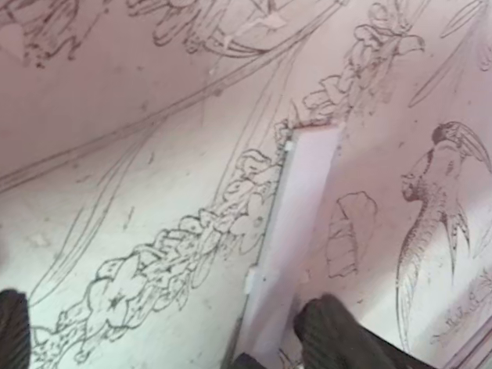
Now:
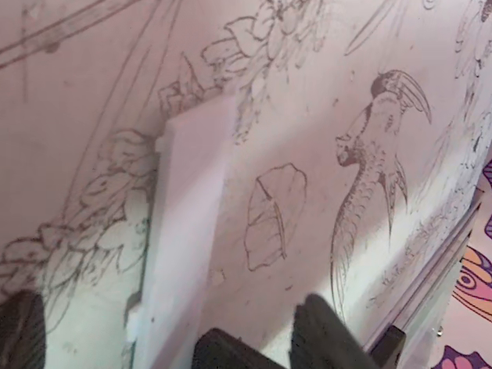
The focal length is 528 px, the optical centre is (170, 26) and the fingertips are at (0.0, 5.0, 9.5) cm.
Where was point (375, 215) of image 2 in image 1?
[438, 251]
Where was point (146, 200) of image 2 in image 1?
[261, 203]
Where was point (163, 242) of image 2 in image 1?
[270, 237]
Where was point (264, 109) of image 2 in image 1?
[344, 145]
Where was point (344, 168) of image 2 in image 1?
[409, 203]
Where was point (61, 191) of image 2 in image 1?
[213, 188]
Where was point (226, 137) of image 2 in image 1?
[316, 164]
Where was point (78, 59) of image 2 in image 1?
[231, 100]
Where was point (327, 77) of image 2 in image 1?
[393, 123]
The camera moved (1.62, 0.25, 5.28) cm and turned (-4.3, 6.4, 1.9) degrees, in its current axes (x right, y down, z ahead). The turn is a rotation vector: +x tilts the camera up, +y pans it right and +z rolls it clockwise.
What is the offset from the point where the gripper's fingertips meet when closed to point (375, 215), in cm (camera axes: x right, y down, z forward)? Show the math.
Same point in image 1: (438, 251)
Lens distortion: small, but non-square pixels can throw off triangulation
Estimated depth ≈ 25.3 cm
Right of the camera ≈ 9.9 cm
Down from the camera ≈ 8.5 cm
From the fingertips = (right, down, depth) − fingertips = (9.9, 8.5, 25.3) − (0.0, 5.0, 9.5) = (9.9, 3.5, 15.8) cm
Between the fingers? no
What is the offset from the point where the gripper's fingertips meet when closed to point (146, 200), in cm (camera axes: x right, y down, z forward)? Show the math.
Same point in image 1: (261, 203)
Lens distortion: small
Corrected for the turn = (261, 203) rotated by (4.3, -6.4, -1.9) degrees = (205, 156)
Disparity in x = 205 − 146 = 59 px
Pixels from centre = 205 − 170 = 35 px
Depth = (focal length × move right − pixels from centre × move ahead) / disparity = (528 × 1.62 − 35 × 5.28) / 59 = (855.36 − 184.8) / 59 = 670.56 / 59 = 11.4 cm
Right of the camera ≈ -0.5 cm
Down from the camera ≈ 3.5 cm
From the fingertips = (right, down, depth) − fingertips = (-0.5, 3.5, 11.4) − (0.0, 5.0, 9.5) = (-0.5, -1.5, 1.9) cm
Between the fingers? no
